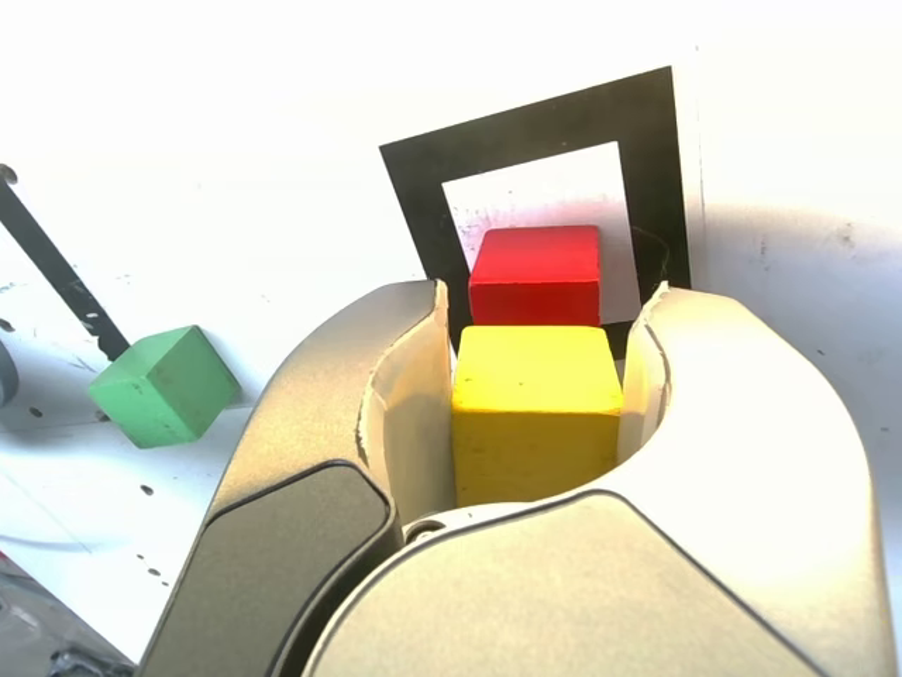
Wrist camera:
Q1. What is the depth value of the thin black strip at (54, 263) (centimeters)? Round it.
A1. 26

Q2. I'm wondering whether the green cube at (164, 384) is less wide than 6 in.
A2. yep

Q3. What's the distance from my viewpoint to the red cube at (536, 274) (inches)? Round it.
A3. 7

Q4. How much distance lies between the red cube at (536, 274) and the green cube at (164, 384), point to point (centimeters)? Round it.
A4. 17

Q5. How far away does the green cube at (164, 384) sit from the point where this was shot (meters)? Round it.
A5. 0.24

